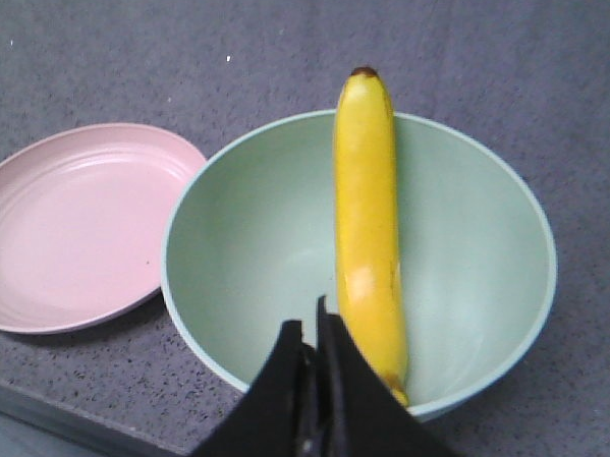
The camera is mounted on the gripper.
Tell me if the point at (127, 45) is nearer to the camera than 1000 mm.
Yes

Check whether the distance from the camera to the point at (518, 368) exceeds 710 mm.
No

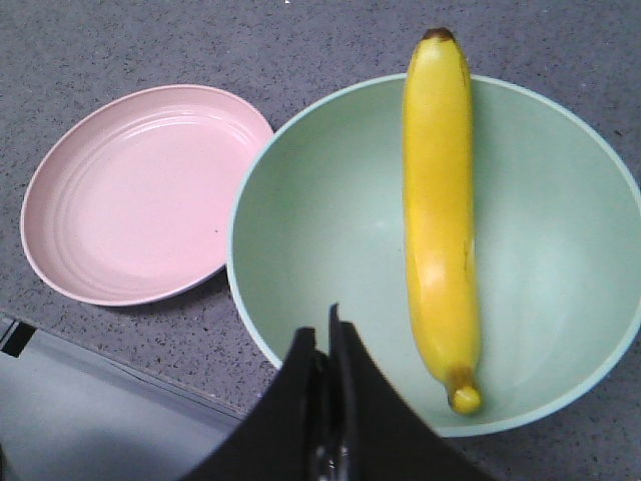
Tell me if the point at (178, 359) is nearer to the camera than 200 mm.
No

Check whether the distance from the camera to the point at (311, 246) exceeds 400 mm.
No

